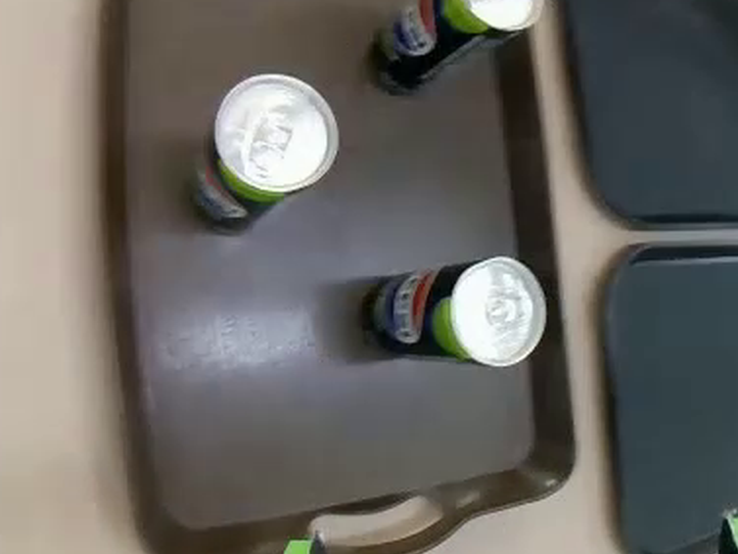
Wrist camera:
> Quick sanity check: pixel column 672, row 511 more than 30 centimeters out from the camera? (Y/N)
Y
